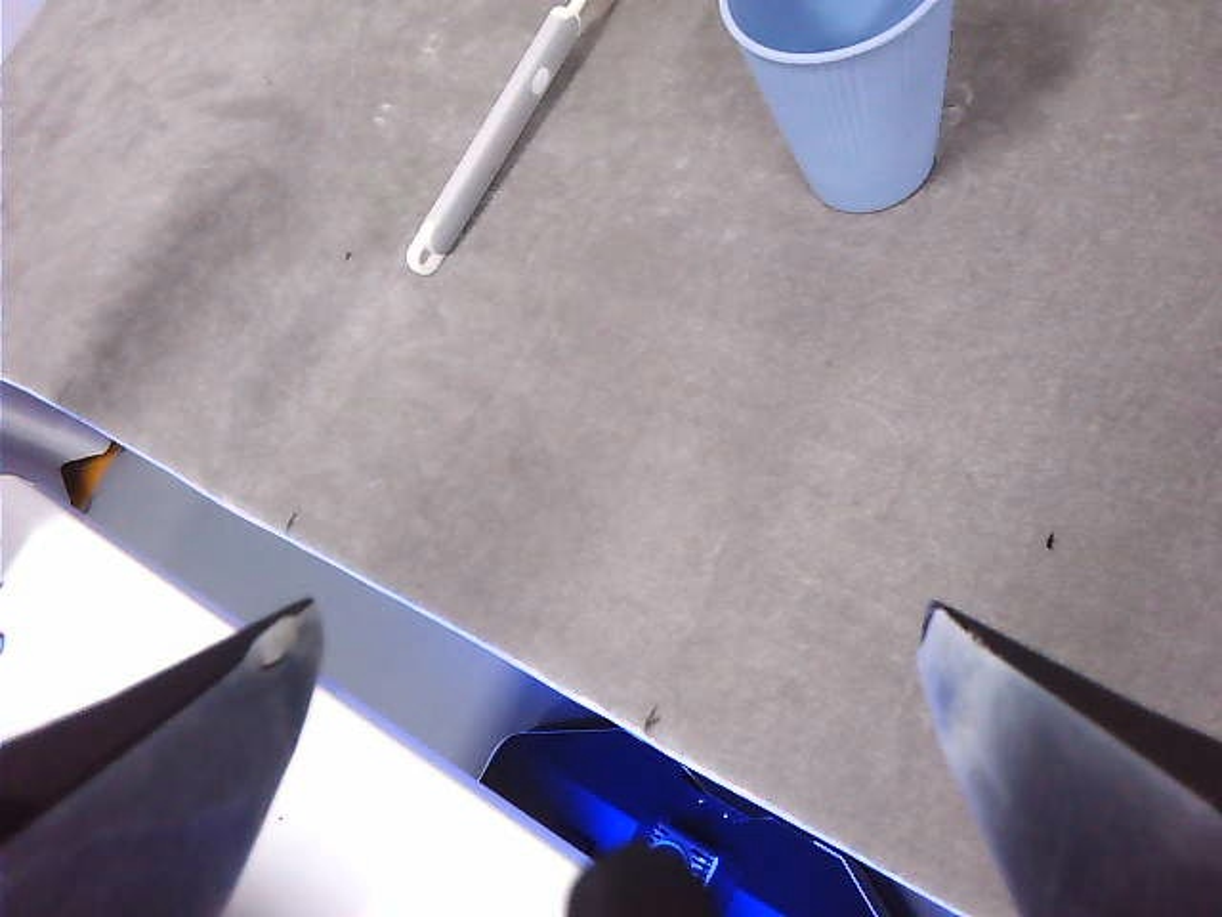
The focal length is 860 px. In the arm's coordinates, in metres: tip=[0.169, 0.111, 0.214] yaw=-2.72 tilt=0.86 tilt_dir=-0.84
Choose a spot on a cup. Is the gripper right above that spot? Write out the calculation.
Cup: at (850, 71)
Going straight down, the gripper lands at: (807, 763)
Error right in the image ≈ 0.044 m
Error up in the image ≈ 0.209 m
Image right, in the arm's axes = (cos(yaw), sin(yaw)) = (cos(-2.72), sin(-2.72)) = (-0.912, -0.409)
Image up, in the arm's axes = (-sin(yaw), cos(yaw)) = (0.409, -0.912)
Move = error right × image right + error up × image up = 0.044 × (-0.912, -0.409) + 0.209 × (0.409, -0.912) = (0.045, -0.209) m
Goal = tip + move = (0.169, 0.111) + (0.045, -0.209) = (0.214, -0.098) m
Length of the move = √(0.045² + (-0.209)²) = 0.214 m
Lined up (within 0.02 m)? 0.214 ≥ 0.02, so no
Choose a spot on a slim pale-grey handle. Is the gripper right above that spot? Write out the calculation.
Slim pale-grey handle: at (554, 42)
Going straight down, the gripper lands at: (807, 763)
Error right in the image ≈ -0.103 m
Error up in the image ≈ 0.365 m
Image right, in the arm's axes = (cos(yaw), sin(yaw)) = (cos(-2.72), sin(-2.72)) = (-0.912, -0.409)
Image up, in the arm's axes = (-sin(yaw), cos(yaw)) = (0.409, -0.912)
Move = error right × image right + error up × image up = -0.103 × (-0.912, -0.409) + 0.365 × (0.409, -0.912) = (0.243, -0.291) m
Goal = tip + move = (0.169, 0.111) + (0.243, -0.291) = (0.412, -0.180) m
Length of the move = √(0.243² + (-0.291)²) = 0.379 m
Lined up (within 0.02 m)? 0.379 ≥ 0.02, so no
